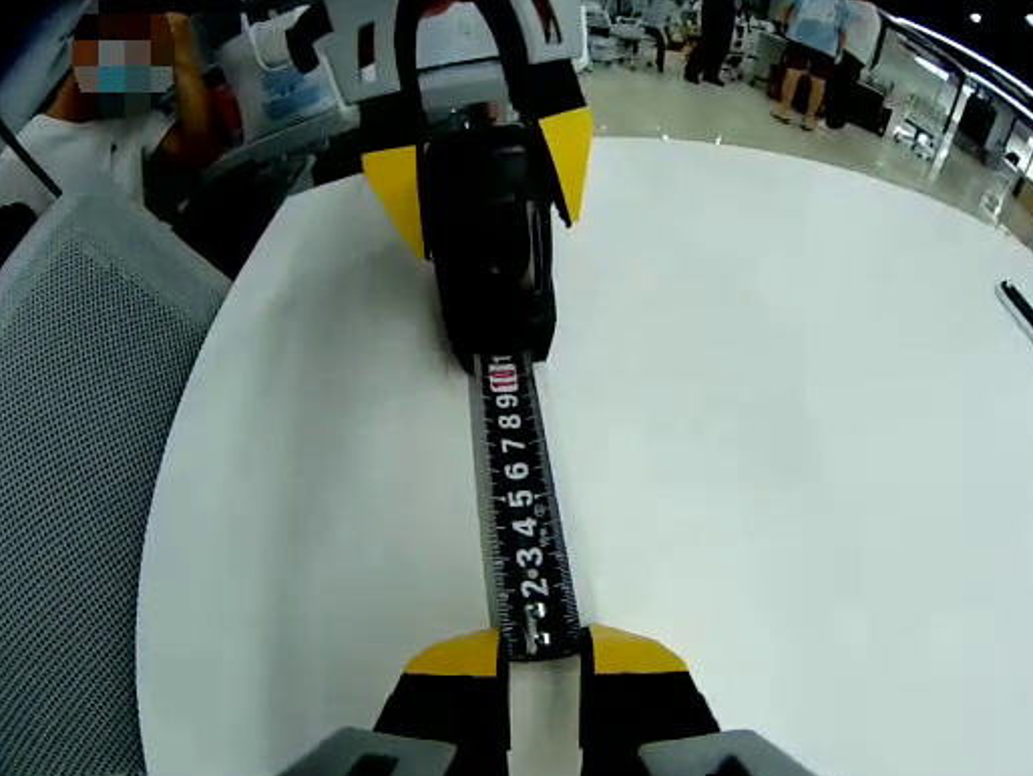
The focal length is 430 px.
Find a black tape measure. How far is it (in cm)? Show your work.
Position in the image: (519, 503)
Endpoints: (482, 514), (555, 500)
Apparent span = √((555 - 482)² + (514 - 500)²) = 74 px
Physical span ≈ 2.4 cm
Depth = focal length × physical span / apparent span = 430 × 2.4 / 74 = 13.9 cm
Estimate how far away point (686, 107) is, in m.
2.284
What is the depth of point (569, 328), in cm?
19.1
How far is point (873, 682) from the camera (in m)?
0.107
